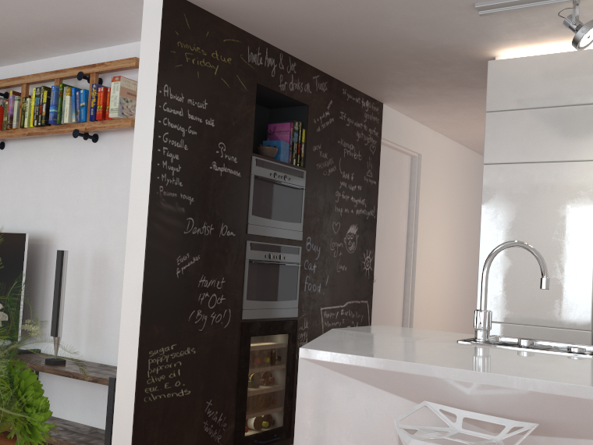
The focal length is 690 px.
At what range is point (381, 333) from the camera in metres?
2.79

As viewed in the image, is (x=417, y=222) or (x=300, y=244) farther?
(x=417, y=222)

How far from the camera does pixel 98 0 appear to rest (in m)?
3.72

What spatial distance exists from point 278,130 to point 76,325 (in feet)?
5.95

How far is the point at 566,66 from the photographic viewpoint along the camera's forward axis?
385 cm

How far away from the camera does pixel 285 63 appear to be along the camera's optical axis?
14.4 ft

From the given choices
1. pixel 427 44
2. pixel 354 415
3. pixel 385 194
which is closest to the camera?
pixel 354 415

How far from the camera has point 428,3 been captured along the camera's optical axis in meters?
3.48

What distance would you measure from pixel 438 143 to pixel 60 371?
4.05m

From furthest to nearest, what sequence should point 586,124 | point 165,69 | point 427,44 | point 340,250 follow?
1. point 340,250
2. point 427,44
3. point 586,124
4. point 165,69

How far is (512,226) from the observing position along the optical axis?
3.94 meters

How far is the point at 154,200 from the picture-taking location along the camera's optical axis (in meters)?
3.46

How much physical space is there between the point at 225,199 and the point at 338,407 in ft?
6.06

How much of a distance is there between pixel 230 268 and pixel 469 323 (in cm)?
410

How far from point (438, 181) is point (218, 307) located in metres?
3.31

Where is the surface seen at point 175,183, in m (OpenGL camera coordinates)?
(-0.62, 0.20, -3.58)

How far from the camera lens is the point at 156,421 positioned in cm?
348

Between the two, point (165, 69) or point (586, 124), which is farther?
point (586, 124)

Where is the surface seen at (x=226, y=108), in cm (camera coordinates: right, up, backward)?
(-39, 64, -391)

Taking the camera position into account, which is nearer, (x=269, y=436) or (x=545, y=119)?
(x=545, y=119)

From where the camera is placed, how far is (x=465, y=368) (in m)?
2.09

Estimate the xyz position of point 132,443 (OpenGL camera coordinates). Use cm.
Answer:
(-80, -107, -335)

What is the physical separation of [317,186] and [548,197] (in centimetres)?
154
